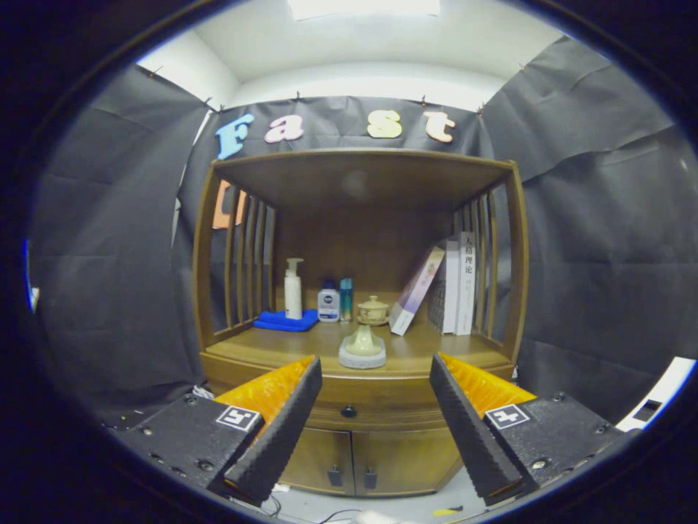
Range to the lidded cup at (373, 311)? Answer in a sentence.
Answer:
Judging by eye, the lidded cup at (373, 311) is 58 cm from the camera.
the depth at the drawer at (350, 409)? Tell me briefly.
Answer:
The drawer at (350, 409) is at a depth of 29 cm.
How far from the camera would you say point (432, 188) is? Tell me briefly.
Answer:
The range from the camera to point (432, 188) is 46 cm.
